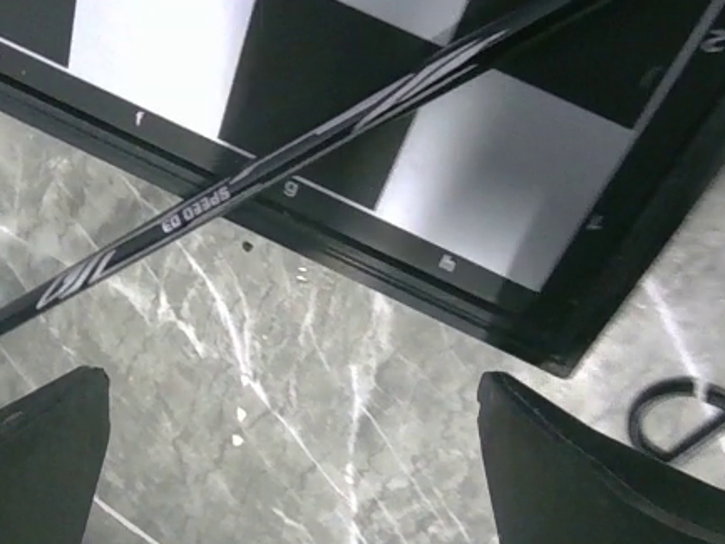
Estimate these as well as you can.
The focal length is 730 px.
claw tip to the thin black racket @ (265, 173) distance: 4.4cm
